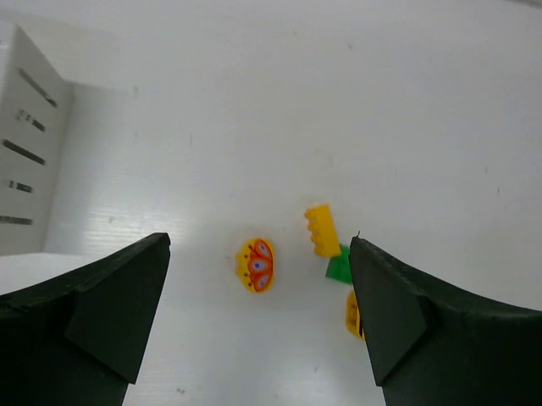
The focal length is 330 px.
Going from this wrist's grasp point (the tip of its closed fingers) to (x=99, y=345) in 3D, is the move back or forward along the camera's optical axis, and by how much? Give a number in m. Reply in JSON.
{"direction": "back", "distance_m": 0.059}

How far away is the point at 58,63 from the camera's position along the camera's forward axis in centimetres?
38.4

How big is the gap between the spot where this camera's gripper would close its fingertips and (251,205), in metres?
0.269

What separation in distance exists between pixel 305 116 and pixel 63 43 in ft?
1.001

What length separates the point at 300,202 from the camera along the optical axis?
431mm

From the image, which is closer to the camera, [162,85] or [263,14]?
[162,85]

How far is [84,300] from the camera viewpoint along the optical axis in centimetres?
8.3

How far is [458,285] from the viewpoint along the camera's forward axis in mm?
472

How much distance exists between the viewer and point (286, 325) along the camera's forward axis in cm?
41.2

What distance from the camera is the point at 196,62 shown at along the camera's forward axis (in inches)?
16.56

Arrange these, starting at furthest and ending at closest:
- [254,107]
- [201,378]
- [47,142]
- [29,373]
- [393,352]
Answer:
[254,107] > [201,378] > [47,142] > [393,352] > [29,373]

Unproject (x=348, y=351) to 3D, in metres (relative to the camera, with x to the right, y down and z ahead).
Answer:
(0.100, 0.187, 0.426)

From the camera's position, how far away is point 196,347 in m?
0.387

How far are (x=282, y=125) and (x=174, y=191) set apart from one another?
16.2cm

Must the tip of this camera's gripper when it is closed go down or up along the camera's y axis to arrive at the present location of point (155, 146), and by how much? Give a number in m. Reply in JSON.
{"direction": "up", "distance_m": 0.088}

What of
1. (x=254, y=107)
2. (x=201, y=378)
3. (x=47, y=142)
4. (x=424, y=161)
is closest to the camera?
(x=47, y=142)

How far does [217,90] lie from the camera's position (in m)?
0.423

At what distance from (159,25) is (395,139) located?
1.142ft

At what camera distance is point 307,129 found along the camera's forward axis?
1.458 feet

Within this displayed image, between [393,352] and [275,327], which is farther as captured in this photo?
[275,327]

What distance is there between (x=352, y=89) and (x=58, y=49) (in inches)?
14.71

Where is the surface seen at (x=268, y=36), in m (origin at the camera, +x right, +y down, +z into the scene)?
(-0.004, -0.228, 0.446)

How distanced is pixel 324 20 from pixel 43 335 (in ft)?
1.669

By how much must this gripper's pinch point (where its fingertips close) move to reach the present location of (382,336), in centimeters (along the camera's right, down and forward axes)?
(4.1, 2.5, -4.4)

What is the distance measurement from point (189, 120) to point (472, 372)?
401 mm

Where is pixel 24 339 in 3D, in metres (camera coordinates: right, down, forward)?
(-0.048, 0.026, 0.063)
